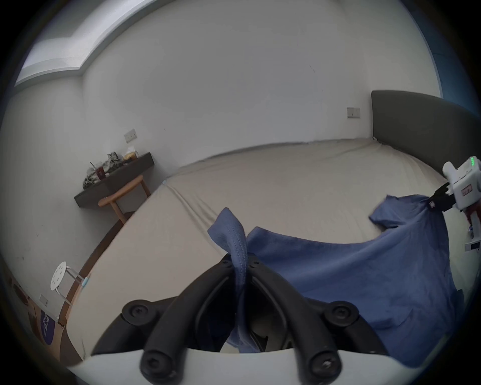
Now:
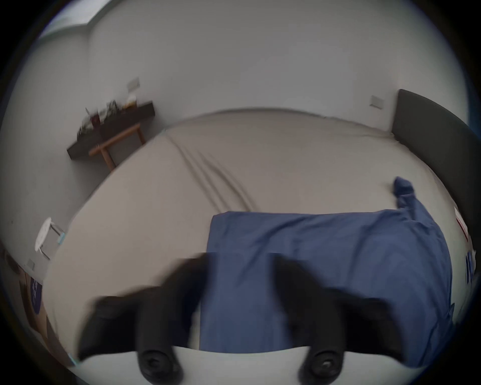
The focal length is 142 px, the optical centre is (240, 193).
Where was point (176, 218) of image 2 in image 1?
[188, 261]
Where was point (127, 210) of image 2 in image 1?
[147, 257]
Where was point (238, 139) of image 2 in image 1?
[230, 186]
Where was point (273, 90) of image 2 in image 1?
[256, 129]
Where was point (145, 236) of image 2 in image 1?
[166, 276]
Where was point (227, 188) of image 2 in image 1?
hidden
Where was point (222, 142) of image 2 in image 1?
[217, 191]
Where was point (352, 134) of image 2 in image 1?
[333, 155]
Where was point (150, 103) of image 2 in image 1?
[148, 154]
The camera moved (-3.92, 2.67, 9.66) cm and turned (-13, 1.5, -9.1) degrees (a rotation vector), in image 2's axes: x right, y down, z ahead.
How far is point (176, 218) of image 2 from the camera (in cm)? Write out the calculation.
Same point in image 1: (188, 261)
Lens distortion: too large to triangulate
Depth ~ 27.2 cm
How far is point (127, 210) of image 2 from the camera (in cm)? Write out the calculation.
Same point in image 1: (147, 257)
Lens distortion: too large to triangulate
Depth ~ 29.9 cm
